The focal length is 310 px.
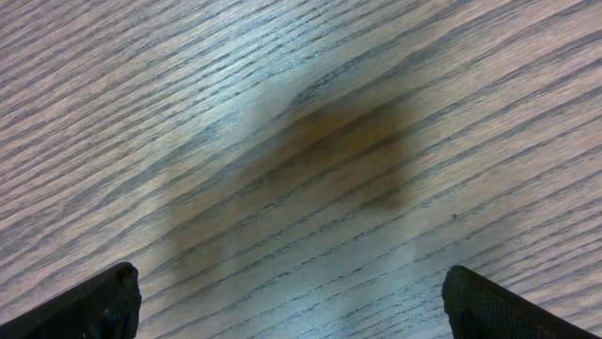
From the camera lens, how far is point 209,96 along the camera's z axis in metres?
0.116

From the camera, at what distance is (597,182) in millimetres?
118

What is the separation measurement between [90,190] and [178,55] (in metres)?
0.067

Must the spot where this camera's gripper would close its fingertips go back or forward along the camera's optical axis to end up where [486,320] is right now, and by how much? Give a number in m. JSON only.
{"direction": "back", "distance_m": 0.020}

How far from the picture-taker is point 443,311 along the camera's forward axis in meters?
0.131

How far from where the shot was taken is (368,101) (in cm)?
11.5

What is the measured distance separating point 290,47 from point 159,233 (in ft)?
0.302

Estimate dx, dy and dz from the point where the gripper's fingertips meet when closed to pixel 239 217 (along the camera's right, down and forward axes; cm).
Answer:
(-2.4, -1.4, 3.1)

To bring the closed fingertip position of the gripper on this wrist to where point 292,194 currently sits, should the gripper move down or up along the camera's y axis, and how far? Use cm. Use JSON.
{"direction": "up", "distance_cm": 2.4}

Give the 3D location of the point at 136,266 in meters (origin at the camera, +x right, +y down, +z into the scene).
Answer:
(-0.070, 0.042, 0.132)

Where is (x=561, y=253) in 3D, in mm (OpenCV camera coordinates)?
(108, 35, 124)

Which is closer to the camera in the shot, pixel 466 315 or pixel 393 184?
pixel 466 315

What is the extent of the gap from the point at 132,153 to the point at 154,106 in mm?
22

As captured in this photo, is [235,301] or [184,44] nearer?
[184,44]

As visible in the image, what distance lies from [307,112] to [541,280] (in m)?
0.120

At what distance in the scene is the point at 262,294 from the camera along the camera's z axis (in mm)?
132

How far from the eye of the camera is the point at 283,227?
0.413 ft

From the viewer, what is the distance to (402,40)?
0.361 feet

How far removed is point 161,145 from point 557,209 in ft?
0.524

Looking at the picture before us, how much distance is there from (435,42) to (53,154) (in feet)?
0.509

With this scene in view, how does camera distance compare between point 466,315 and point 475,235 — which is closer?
point 466,315

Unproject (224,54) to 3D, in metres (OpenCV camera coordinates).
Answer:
(-0.028, -0.042, 0.113)

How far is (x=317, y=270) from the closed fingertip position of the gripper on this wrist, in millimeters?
36

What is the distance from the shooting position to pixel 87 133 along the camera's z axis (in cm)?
12.1

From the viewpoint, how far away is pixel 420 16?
108 millimetres
